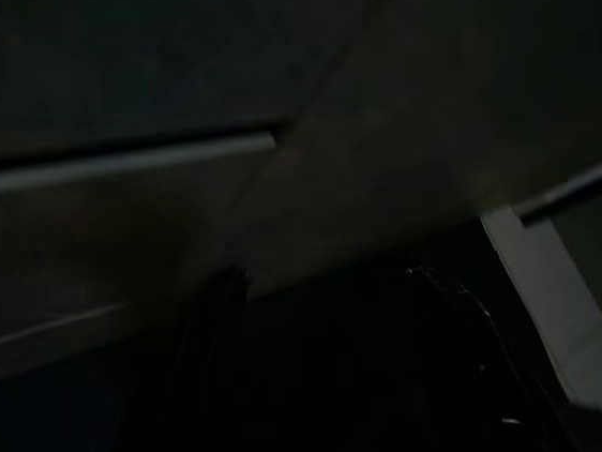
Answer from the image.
Identify whichever of point (265,204) and point (441,100) lies farther from the camera.
[A] point (265,204) [B] point (441,100)
-> A
How far away does point (416,137) sit from the point where this was shot?
[A] 825 mm [B] 158 mm [C] 475 mm [D] 274 mm
-> D
Based on this photo, what's the distance between point (362,113) and point (225,215)?
[A] 113 mm [B] 32 mm [C] 48 mm [D] 74 mm
-> A
